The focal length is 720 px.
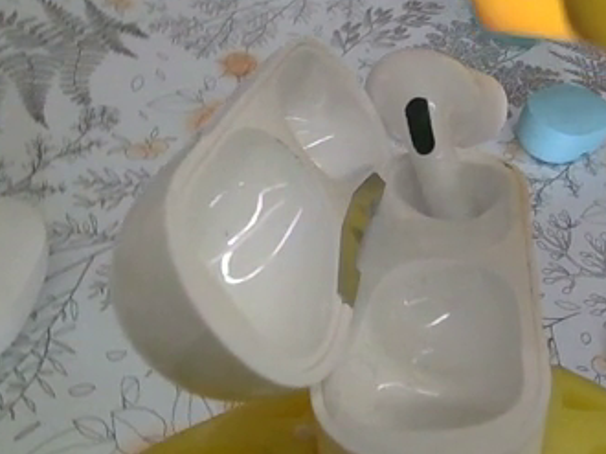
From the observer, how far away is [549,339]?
29.4cm

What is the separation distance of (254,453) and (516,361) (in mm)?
26

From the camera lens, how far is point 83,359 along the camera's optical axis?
10.21 inches

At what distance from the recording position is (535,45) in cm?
46.2

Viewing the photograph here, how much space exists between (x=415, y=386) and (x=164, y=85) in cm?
32.1

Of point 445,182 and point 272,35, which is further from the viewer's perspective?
point 272,35

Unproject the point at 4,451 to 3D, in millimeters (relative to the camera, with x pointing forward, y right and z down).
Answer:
(236, -87, 65)

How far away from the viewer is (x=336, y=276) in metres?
0.072

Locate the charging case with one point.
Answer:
(436, 342)

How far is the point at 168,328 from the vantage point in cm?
5.6

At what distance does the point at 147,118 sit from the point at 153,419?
0.151m

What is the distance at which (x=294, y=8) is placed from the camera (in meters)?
0.439

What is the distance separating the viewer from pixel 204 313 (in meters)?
0.054

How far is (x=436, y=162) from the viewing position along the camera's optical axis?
0.096 m

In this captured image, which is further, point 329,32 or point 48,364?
point 329,32

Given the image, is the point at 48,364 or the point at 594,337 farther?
the point at 594,337

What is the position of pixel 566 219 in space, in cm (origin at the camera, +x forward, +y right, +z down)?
(34.7, 13.2, -0.3)

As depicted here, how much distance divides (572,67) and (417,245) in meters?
0.421
